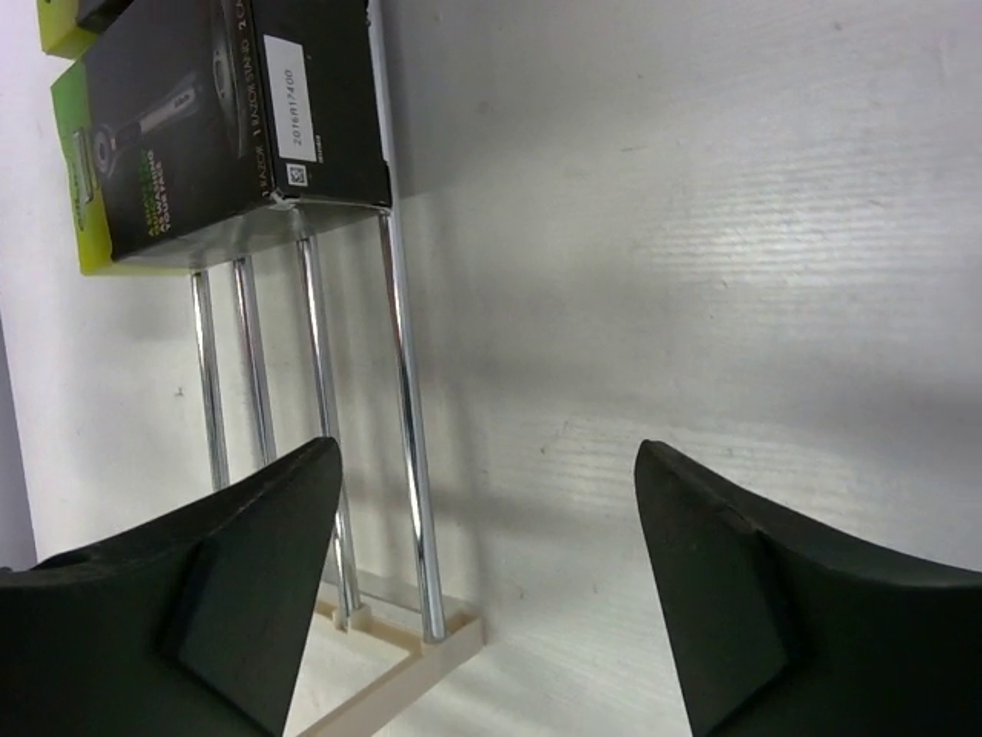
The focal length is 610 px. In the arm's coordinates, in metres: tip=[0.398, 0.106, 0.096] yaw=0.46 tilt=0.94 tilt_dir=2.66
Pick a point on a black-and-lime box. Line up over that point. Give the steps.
Black-and-lime box: pixel (220, 118)
Going straight down, the gripper lands at: (634, 387)
Offset right in the image ≈ -0.117 m
Offset up in the image ≈ 0.095 m
Image right, in the arm's axes = (cos(yaw), sin(yaw)) = (cos(0.46), sin(0.46)) = (0.896, 0.444)
Image up, in the arm's axes = (-sin(yaw), cos(yaw)) = (-0.444, 0.896)
Move = offset right * image right + offset up * image up = -0.117 * (0.896, 0.444) + 0.095 * (-0.444, 0.896) = (-0.147, 0.033) m
Goal = tip + move = (0.398, 0.106) + (-0.147, 0.033) = (0.251, 0.139) m
Distance to move = sqrt((-0.147)^2 + 0.033^2) = 0.151 m
Lined up to begin with (within 0.02 m)? 0.151 >= 0.02, so no
